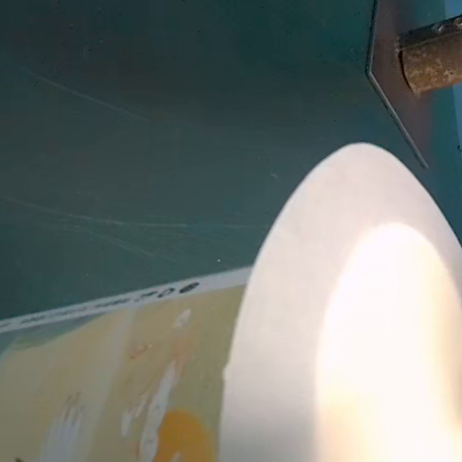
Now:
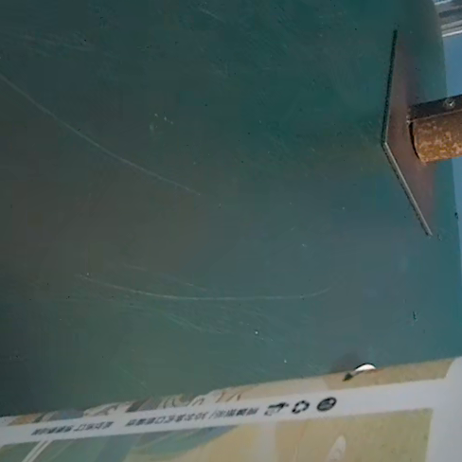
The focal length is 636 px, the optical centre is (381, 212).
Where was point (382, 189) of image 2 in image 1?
[367, 120]
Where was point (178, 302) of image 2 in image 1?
[126, 227]
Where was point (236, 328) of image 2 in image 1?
[195, 255]
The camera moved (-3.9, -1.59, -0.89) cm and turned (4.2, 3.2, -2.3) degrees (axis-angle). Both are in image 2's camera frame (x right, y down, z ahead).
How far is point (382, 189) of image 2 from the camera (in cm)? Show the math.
Match in image 1: (367, 120)
Lens distortion: small, but non-square pixels can throw off triangulation
Estimated depth ~ 53.1 cm
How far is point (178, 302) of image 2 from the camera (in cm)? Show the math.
Match in image 1: (126, 227)
Lens distortion: small, but non-square pixels can throw off triangulation
Estimated depth ~ 28.2 cm
